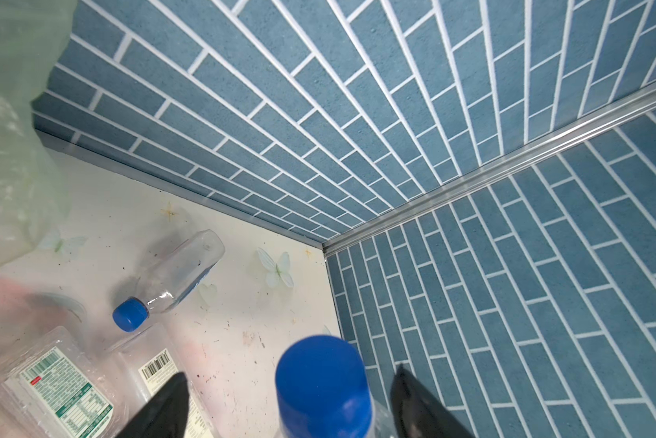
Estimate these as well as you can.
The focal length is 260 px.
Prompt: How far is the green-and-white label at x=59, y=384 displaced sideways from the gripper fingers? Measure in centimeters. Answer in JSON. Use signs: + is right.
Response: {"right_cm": -18.6}

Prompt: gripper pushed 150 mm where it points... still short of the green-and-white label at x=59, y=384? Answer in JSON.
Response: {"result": false}

